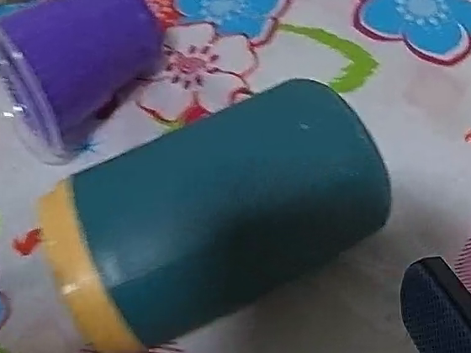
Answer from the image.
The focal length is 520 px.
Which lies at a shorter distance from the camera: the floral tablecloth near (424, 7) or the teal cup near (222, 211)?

teal cup

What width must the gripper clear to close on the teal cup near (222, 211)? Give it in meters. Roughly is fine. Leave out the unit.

0.06

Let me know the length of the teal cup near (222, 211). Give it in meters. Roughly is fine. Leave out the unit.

0.11

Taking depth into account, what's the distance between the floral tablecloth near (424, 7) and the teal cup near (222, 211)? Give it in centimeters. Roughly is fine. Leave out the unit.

18

